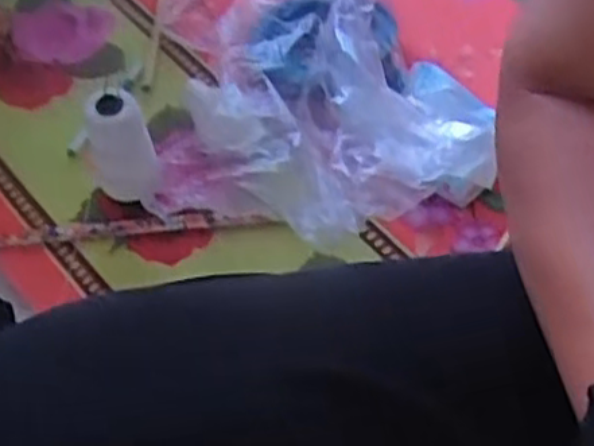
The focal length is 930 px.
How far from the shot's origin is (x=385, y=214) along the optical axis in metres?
0.762

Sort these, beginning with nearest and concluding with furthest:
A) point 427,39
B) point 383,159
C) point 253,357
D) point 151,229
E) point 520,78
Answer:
point 253,357, point 520,78, point 383,159, point 151,229, point 427,39

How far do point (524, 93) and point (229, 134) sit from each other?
47.9 cm

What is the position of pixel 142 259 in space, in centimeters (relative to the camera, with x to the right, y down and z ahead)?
(-13.3, 3.1, 81.0)

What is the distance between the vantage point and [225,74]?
0.826 metres

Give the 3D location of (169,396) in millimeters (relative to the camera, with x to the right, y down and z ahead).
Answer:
(-38, 52, 280)

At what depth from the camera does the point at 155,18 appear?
93.8 cm

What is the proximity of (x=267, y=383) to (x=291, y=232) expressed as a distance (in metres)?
0.516

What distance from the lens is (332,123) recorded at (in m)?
0.788

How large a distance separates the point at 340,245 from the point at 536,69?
1.516 ft

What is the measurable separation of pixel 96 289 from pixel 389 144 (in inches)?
10.88

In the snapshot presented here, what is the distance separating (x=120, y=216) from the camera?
82.0 centimetres

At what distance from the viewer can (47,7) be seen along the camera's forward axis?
0.964 m

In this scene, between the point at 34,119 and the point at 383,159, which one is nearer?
the point at 383,159

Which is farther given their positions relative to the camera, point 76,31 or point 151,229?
point 76,31

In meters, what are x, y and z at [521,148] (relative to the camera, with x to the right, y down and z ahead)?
(0.079, -0.026, 0.322)

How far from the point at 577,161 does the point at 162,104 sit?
0.614 m

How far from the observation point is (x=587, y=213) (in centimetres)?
29.5

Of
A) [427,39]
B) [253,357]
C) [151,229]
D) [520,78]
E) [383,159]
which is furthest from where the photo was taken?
[427,39]

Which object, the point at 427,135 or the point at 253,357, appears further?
the point at 427,135

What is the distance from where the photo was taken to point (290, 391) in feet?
0.931

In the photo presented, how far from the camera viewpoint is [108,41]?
92.3cm

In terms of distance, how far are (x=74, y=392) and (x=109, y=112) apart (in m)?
0.510
